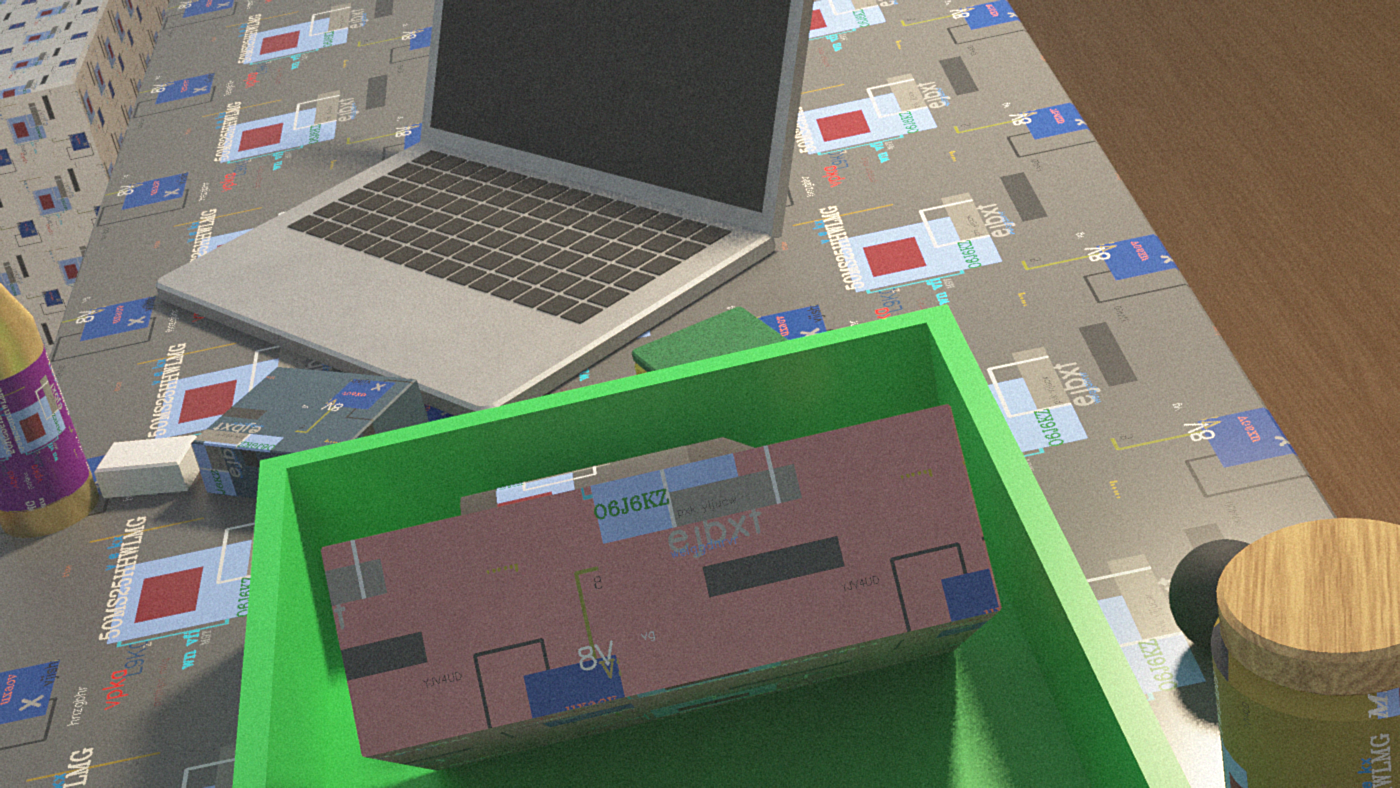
> The laptop seen at <534, 198> is how far from the camera?
1) 97 inches
2) 15 inches
3) 52 inches
4) 28 inches
3) 52 inches
> From the camera, how far is the block seen at <147, 467>?
1) 17 inches
2) 11 inches
3) 27 inches
4) 44 inches
4) 44 inches
> Estimate depth: the box seen at <300, 421>.
1) 67 inches
2) 43 inches
2) 43 inches
> Quick one: depth of the point at <306, 60>?
1) 33 inches
2) 128 inches
3) 65 inches
4) 16 inches
3) 65 inches
